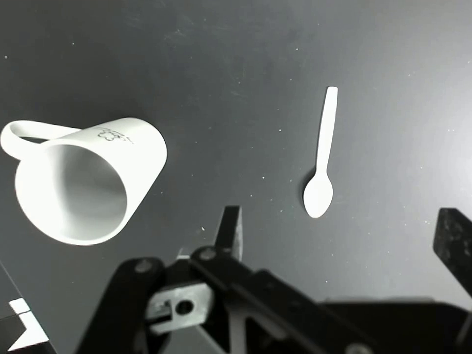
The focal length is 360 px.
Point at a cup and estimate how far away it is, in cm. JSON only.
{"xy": [86, 175], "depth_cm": 34.4}
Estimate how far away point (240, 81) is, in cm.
36.2
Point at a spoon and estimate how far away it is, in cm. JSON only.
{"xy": [317, 192], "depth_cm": 40.2}
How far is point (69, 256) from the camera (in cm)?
43.5
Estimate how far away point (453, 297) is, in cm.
45.5
